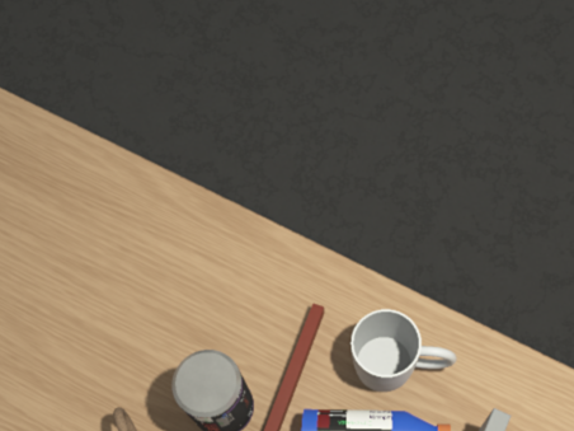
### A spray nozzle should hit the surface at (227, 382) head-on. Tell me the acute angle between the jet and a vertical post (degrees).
0

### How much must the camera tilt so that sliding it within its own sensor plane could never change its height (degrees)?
24

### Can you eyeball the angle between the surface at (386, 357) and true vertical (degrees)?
90

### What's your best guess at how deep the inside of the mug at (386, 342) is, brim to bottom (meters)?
0.085

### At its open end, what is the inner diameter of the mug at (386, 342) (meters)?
0.066

